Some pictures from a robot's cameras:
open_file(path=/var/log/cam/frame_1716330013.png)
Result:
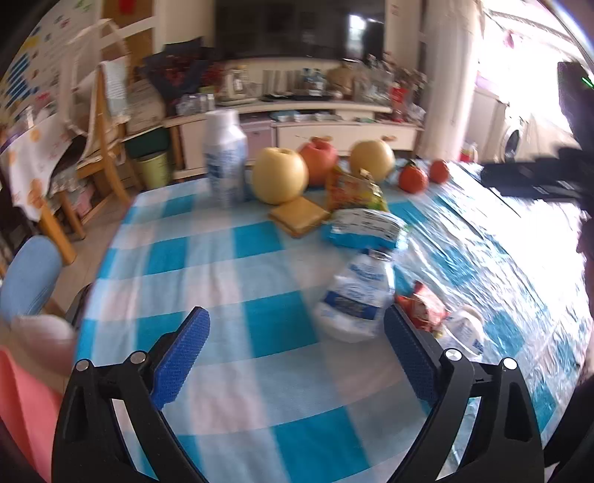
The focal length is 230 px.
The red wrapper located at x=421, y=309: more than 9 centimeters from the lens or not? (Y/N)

Y

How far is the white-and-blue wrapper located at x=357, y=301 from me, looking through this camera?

17.8 centimeters

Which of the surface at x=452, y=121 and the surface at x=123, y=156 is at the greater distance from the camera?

the surface at x=452, y=121

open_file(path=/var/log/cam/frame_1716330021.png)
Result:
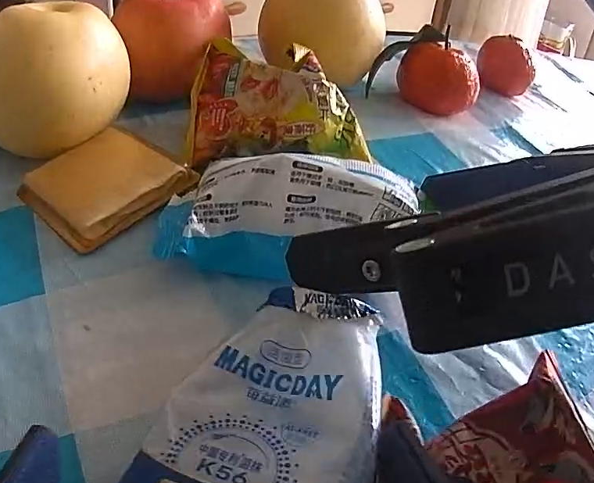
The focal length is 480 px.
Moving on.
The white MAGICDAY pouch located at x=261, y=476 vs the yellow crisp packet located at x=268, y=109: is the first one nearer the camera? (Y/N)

Y

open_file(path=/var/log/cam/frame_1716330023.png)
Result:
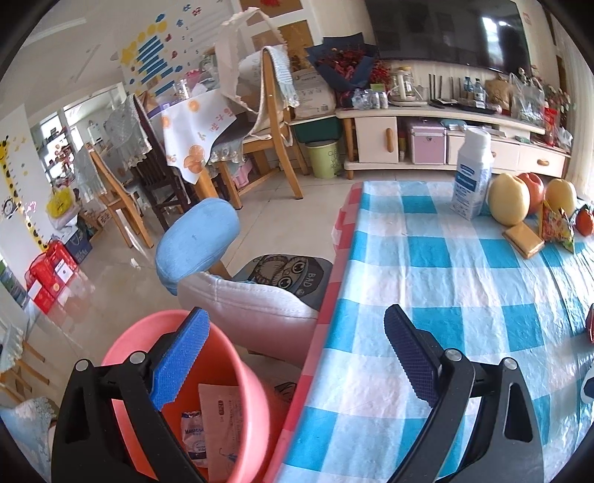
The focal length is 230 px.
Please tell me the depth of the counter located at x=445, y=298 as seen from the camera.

20.2 centimeters

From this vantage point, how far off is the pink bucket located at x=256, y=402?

14.2 centimeters

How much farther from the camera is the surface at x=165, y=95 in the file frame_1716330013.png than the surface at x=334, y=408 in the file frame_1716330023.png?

77.8 centimeters

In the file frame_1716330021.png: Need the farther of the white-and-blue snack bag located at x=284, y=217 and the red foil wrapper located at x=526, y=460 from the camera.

the white-and-blue snack bag

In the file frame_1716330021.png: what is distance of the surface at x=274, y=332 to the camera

12.8 centimeters

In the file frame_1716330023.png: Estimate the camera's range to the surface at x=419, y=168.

114.7 centimeters

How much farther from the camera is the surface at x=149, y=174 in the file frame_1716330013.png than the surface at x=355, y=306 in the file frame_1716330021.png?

100.8 centimeters

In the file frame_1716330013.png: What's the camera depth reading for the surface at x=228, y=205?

30.5 centimeters

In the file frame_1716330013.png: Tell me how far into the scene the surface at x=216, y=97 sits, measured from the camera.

104.6 centimeters

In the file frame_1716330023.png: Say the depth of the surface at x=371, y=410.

14.3 centimeters

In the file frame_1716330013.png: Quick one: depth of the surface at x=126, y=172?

116.0 centimeters

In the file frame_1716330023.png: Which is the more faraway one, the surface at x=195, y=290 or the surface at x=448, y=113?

the surface at x=448, y=113

